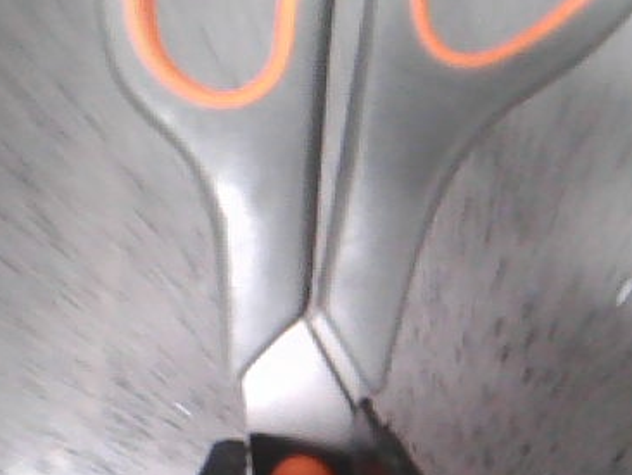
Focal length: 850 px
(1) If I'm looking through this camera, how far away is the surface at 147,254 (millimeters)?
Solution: 230 mm.
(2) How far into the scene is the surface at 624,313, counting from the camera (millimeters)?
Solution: 226 mm, roughly.
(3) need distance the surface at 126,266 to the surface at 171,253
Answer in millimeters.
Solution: About 13 mm apart.
